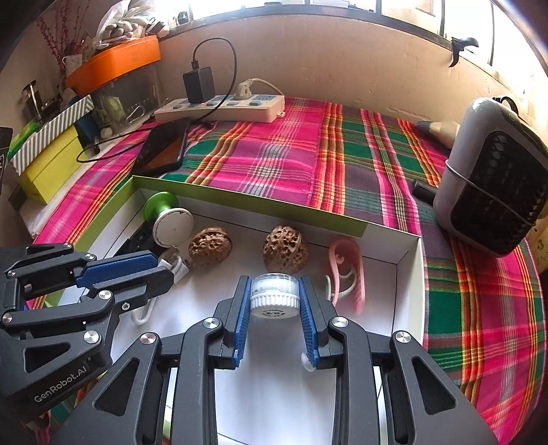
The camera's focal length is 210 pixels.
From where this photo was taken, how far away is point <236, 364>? 67 mm.
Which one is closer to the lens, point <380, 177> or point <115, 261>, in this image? Point <115, 261>.
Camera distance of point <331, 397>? 87 mm.
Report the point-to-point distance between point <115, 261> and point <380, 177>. 244 mm.
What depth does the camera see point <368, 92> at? 333 mm.
